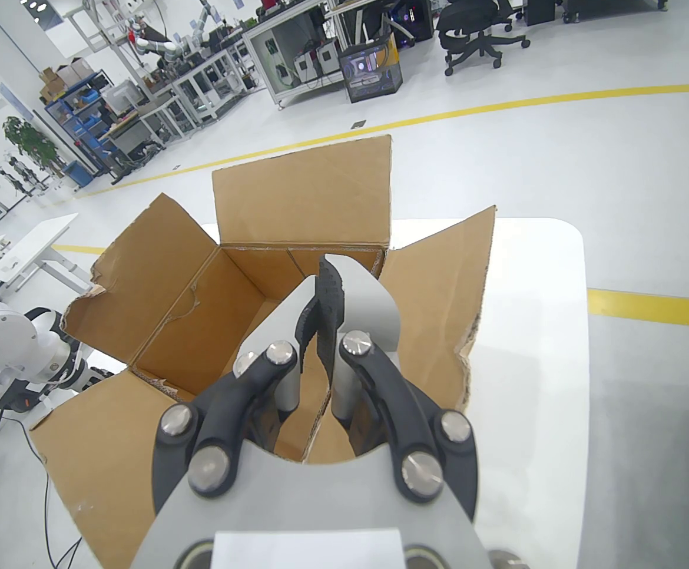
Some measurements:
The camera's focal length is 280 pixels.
Q1. I need to know which is nearer the camera, the point at 205,202 or the point at 27,171.
A) the point at 27,171
B) the point at 205,202
A1. B

Q2. Which is farther from the spot the photo was taken from, the point at 494,49 or the point at 320,78?
A) the point at 494,49
B) the point at 320,78
A2. B

Q3. Between the point at 546,254 and the point at 153,297, which is nearer the lens?
A) the point at 153,297
B) the point at 546,254
A3. A

Q4. What is the true 3D distance from the point at 320,78 to the point at 546,254?
A) 18.29 m
B) 3.60 m
C) 6.19 m
D) 10.64 m
A4. B

Q5. In this picture, how far from the camera is the point at 166,111?
A) 2.21 m
B) 4.15 m
A5. B

Q6. I'd like to know the distance between the point at 27,171 and the point at 166,111.
A) 0.86 m
B) 1.60 m
C) 2.96 m
A6. C

